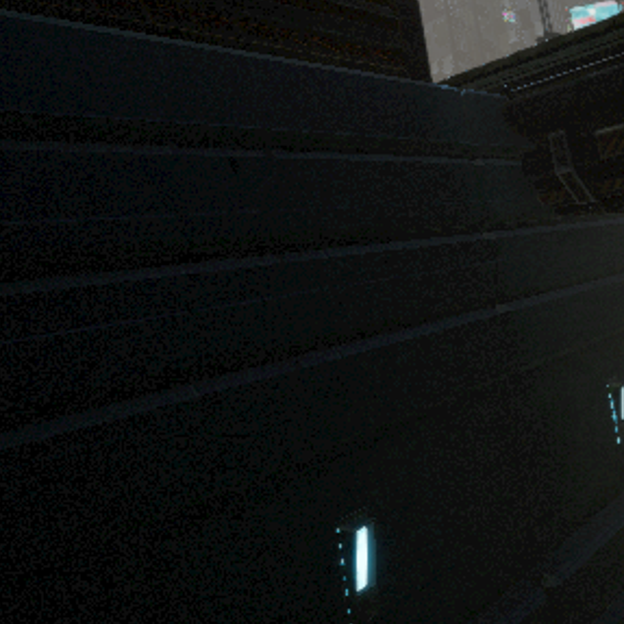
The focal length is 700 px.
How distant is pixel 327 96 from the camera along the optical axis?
6756 mm

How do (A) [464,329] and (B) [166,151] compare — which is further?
(A) [464,329]

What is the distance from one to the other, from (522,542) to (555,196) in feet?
14.0

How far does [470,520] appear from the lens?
8043mm

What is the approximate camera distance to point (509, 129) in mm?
9002

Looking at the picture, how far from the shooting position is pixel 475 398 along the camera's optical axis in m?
8.29

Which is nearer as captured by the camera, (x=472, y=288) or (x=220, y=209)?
(x=220, y=209)

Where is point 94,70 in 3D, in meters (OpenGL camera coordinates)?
(-1.62, 1.81, -5.19)

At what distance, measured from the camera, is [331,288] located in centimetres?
663

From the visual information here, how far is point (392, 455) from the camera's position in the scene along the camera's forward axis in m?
7.31

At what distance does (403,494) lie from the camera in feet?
24.2

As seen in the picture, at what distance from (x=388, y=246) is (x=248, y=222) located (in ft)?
5.87

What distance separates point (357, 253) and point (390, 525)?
2611 mm

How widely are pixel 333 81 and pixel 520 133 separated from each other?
3.43 m

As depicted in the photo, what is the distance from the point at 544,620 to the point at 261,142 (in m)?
6.20

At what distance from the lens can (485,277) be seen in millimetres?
8292

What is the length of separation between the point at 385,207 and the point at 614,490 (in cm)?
595

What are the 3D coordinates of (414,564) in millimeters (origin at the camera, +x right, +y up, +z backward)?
(1045, -2386, -7401)

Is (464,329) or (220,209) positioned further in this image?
(464,329)

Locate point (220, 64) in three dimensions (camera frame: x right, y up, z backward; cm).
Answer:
(-81, 217, -593)

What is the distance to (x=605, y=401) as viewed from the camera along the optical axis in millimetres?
10405
